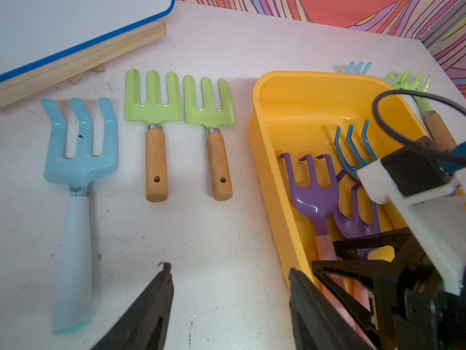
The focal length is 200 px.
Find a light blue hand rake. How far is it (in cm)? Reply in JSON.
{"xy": [74, 172], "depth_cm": 20.3}
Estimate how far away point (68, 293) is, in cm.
15.4
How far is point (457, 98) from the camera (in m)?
0.49
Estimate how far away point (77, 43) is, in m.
0.22
